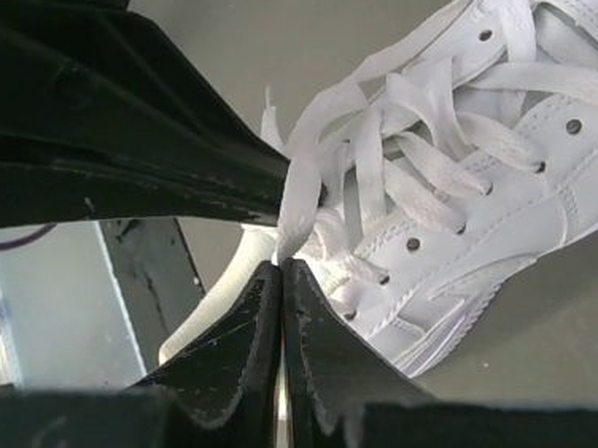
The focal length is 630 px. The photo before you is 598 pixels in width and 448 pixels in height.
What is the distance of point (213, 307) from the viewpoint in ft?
0.86

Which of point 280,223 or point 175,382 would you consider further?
point 280,223

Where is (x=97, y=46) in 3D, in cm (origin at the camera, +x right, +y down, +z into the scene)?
(-5.4, -4.7, 16.3)

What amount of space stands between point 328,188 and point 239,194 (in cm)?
3.1

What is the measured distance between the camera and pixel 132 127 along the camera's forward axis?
0.458 feet

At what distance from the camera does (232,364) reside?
0.09 meters

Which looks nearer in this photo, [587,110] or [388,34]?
[587,110]

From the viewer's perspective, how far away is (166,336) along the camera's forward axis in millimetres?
489

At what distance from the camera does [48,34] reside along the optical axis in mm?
145

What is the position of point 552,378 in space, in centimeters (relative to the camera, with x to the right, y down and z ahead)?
(10.0, 6.1, 24.9)

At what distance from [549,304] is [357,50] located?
151 mm

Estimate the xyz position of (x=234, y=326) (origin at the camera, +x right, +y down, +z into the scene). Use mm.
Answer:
(-10, 16, 102)

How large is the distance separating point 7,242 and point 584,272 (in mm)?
738

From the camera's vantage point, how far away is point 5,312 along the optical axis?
0.83m

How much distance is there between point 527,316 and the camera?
0.26m

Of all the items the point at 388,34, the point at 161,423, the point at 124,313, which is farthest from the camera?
the point at 124,313

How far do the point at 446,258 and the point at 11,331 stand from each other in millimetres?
775

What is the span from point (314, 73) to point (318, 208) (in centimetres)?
17.2

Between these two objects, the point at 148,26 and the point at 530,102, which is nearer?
the point at 530,102

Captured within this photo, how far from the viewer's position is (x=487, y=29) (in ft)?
0.57

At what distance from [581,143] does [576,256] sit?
3.64 inches

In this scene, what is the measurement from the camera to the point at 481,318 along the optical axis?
0.27 metres

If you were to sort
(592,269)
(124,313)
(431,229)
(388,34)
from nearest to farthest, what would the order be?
(431,229) → (592,269) → (388,34) → (124,313)
